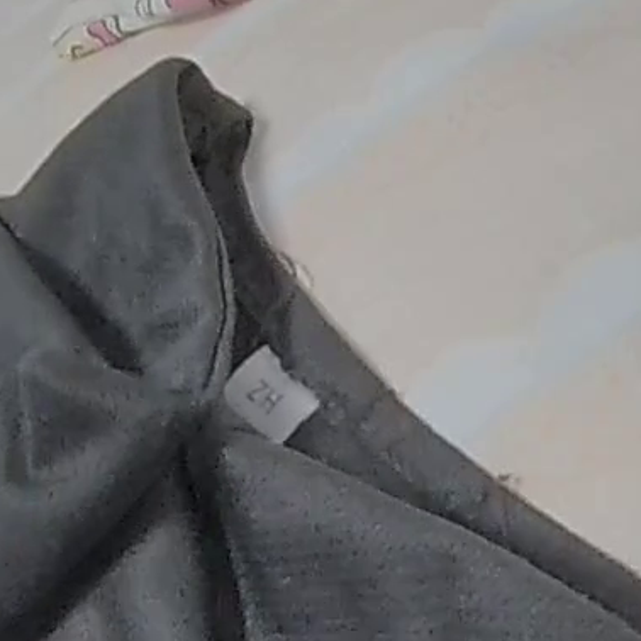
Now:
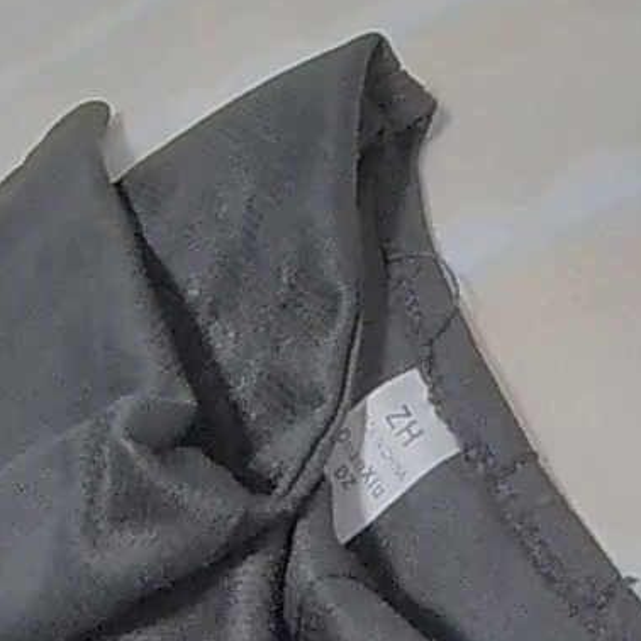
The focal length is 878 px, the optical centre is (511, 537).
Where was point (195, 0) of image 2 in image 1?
hidden
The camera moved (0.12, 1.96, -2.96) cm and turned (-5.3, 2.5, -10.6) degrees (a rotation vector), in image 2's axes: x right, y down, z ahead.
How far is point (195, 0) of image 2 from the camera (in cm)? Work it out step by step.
In image 1: hidden, so can't triangulate
Estimated depth ≈ 22.3 cm
